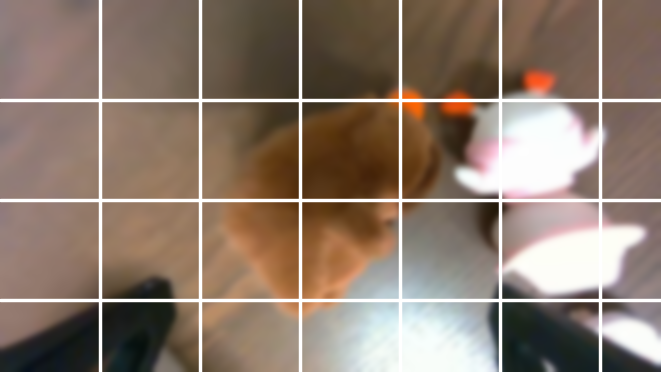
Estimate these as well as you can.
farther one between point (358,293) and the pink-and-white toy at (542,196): point (358,293)
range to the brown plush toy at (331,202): 5.8 inches
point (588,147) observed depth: 6.6 inches
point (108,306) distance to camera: 3.0 inches
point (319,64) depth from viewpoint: 8.7 inches
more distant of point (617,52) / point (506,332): point (617,52)
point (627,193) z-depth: 7.6 inches
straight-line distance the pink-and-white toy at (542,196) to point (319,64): 6.0 inches
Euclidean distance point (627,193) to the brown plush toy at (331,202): 7.0 inches
